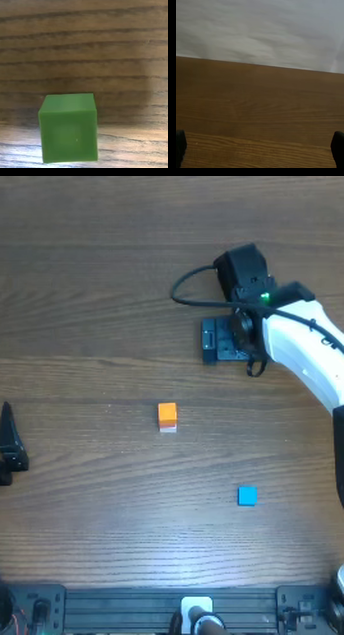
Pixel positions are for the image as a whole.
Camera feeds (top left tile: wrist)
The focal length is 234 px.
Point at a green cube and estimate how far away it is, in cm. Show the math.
Pixel: (67, 127)
Opposite edges: (40, 129), (97, 126)
Span in the image = √((97 - 40)² + (129 - 126)²) = 57 px
True span ≈ 2.6 cm
Distance from the camera = focal length · true span / span in the image = 234 · 2.6 / 57 = 10.7 cm
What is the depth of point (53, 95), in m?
0.13
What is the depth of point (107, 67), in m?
0.13
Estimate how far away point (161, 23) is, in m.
0.13
